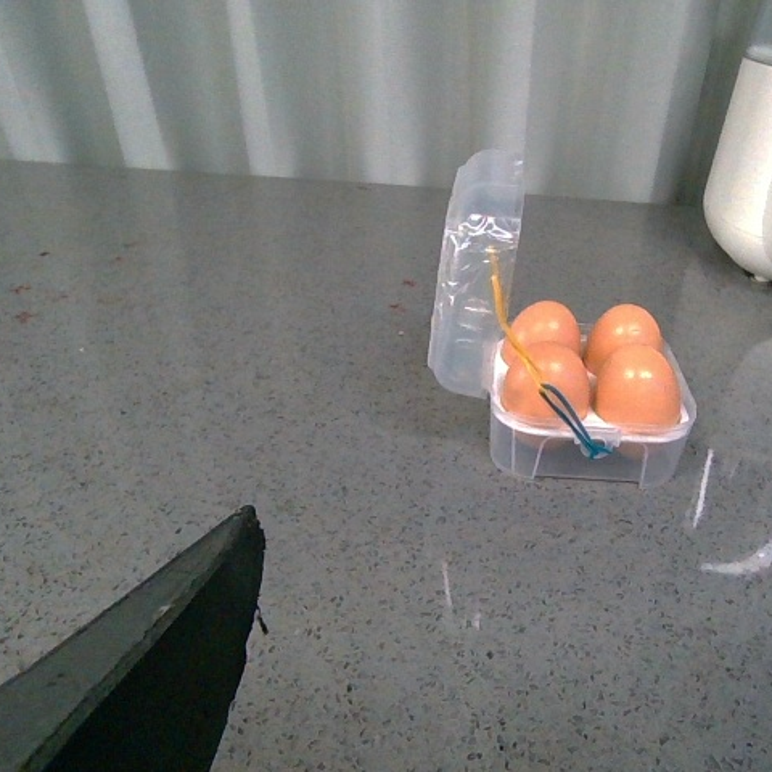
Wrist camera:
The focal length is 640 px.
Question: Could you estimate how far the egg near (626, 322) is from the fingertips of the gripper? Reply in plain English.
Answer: The separation between the fingertips and the egg near (626, 322) measures 254 millimeters.

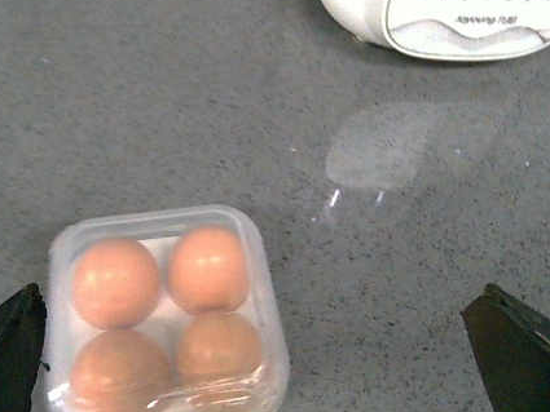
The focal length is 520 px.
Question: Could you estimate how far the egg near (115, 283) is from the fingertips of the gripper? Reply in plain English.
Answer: The separation between the fingertips and the egg near (115, 283) measures 131 millimeters.

